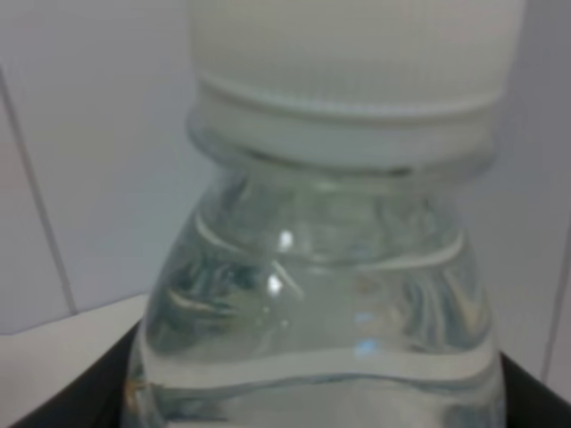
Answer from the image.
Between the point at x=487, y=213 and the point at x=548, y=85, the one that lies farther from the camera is the point at x=487, y=213.
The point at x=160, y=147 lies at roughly 62.8 cm from the camera.
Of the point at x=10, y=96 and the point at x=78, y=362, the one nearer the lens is the point at x=10, y=96.
